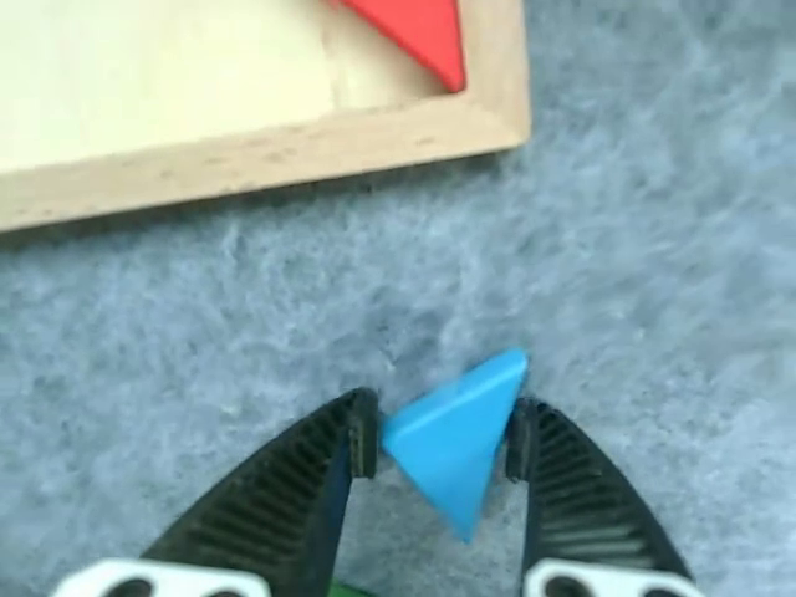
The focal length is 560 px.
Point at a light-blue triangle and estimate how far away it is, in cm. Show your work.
Pixel: (443, 438)
Edges: (396, 414), (497, 447)
Span in the image = √((497 − 396)² + (447 − 414)²) = 106 px
Actual span ≈ 2.1 cm
Depth = focal length × actual span / span in the image = 560 × 2.1 / 106 = 11.1 cm
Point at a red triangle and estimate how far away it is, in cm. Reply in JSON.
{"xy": [424, 25], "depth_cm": 8.2}
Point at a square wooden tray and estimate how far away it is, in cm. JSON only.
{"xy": [139, 102], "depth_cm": 9.5}
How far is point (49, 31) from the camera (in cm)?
9.1
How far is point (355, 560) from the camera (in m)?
0.137
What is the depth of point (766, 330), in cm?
10.9
